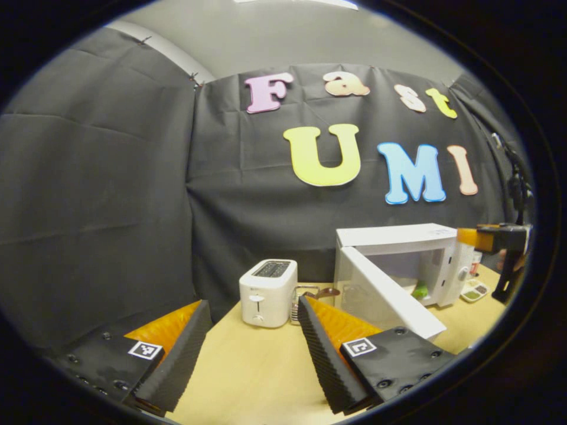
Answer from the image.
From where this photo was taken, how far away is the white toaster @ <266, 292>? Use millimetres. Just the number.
439
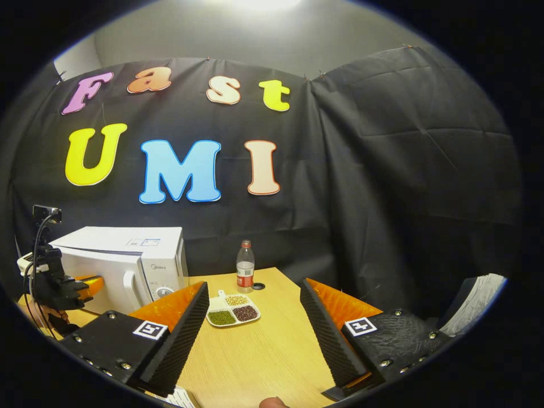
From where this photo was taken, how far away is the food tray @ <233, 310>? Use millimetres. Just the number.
438
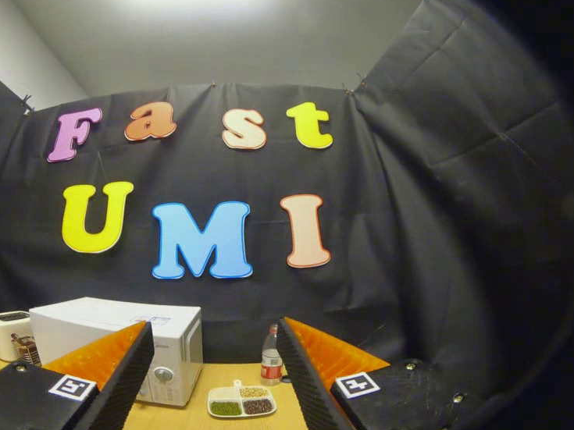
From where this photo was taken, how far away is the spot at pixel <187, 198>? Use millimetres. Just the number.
838
